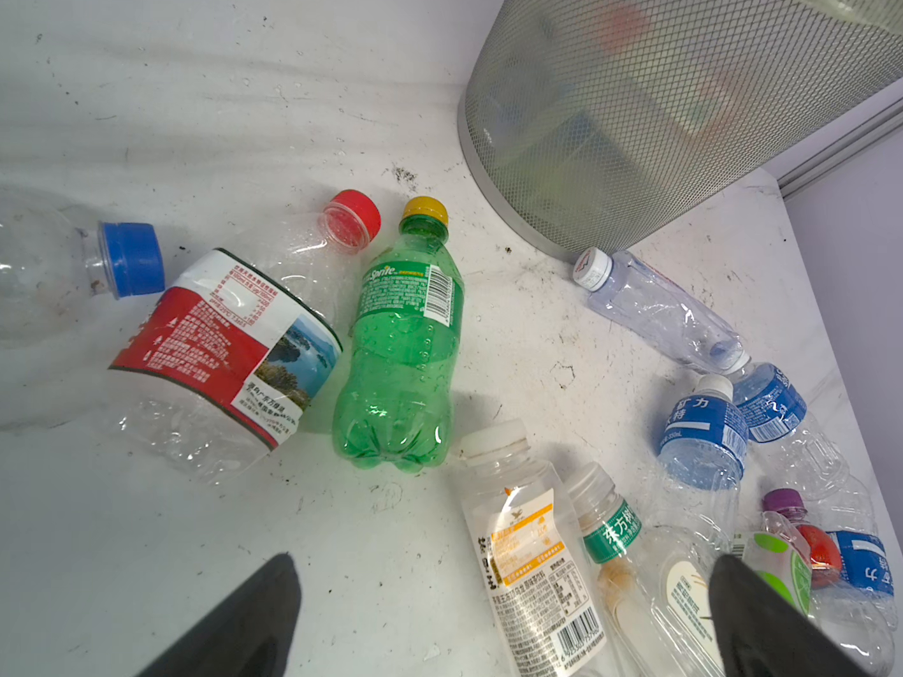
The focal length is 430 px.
How much do the fingers need to go left or right to get in line with the bottle located at column 517, row 508 (mm)? Answer: Right: 7 millimetres.
What's the remaining forward stroke to the bottle located at column 517, row 508 (mm)? Answer: 108 millimetres.
